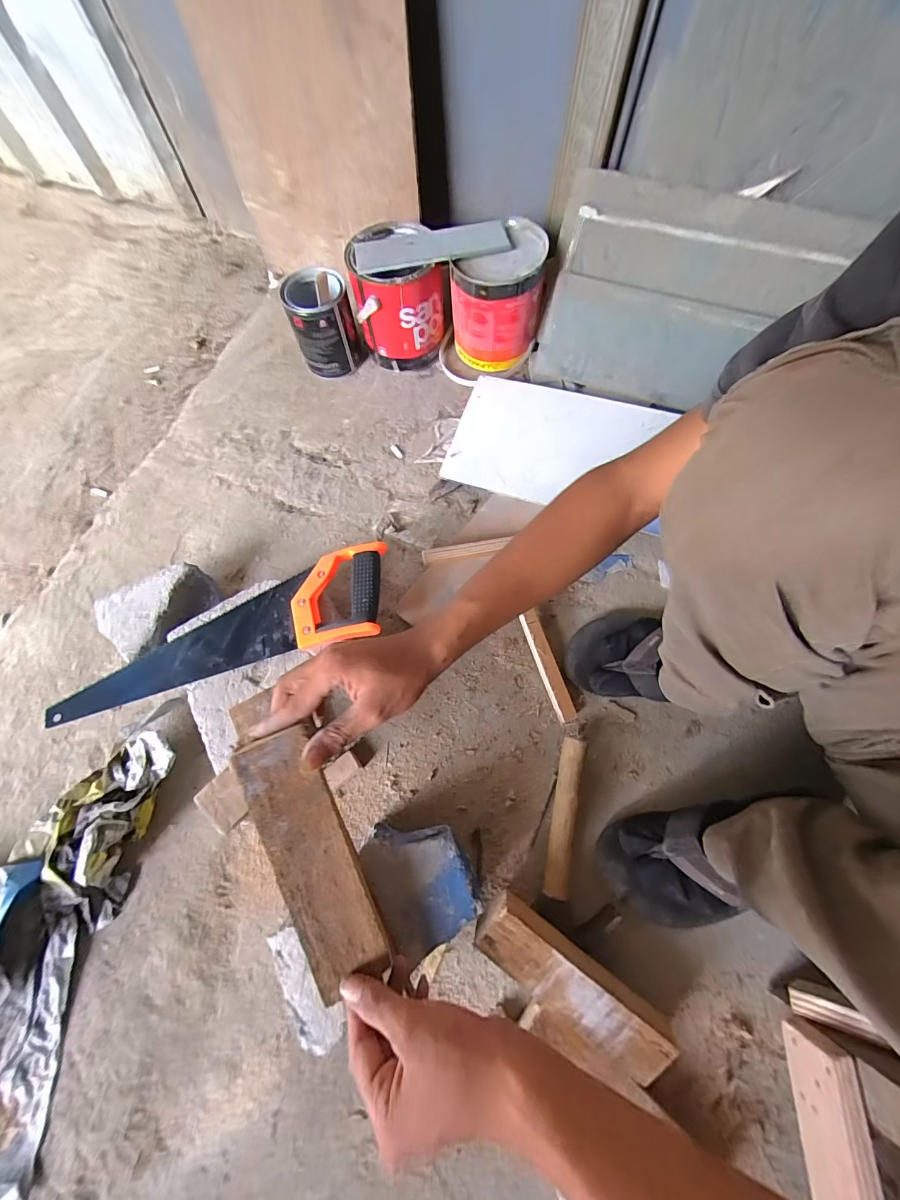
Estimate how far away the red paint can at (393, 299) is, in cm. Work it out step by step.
Edge pixels: (387, 223), (411, 371)
Actual span: about 26.5 cm
Span in pixels = sqrt((411 - 387)^2 + (371 - 223)^2) = 150 px
Focal length: about 400 px
Depth = focal length * actual span / span in pixels = 400 * 26.5 / 150 = 70.7 cm
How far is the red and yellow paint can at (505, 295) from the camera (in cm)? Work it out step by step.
Edge pixels: (510, 217), (489, 374)
Actual span: about 27.1 cm
Span in pixels = sqrt((510 - 489)^2 + (374 - 217)^2) = 158 px
Depth = focal length * actual span / span in pixels = 400 * 27.1 / 158 = 68.6 cm
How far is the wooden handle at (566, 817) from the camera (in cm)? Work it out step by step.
Edge pixels: (574, 735), (554, 900)
Actual span: about 19.6 cm
Span in pixels = sqrt((574 - 554)^2 + (900 - 735)^2) = 166 px
Depth = focal length * actual span / span in pixels = 400 * 19.6 / 166 = 47.2 cm
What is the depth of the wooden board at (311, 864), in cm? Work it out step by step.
Edge pixels: (265, 737), (359, 972)
Actual span: about 18.8 cm
Span in pixels = sqrt((359 - 265)^2 + (972 - 737)^2) = 253 px
Depth = focal length * actual span / span in pixels = 400 * 18.8 / 253 = 29.7 cm
